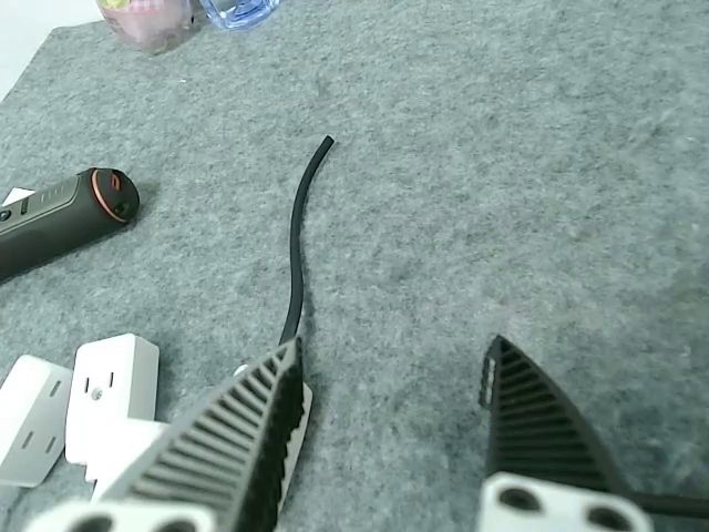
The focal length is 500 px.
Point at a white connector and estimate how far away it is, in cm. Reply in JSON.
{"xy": [36, 388], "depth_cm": 20.7}
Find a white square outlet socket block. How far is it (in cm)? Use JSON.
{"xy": [114, 382], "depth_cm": 20.4}
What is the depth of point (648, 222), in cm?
19.1
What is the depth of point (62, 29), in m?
0.489
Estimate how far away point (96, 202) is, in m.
0.270
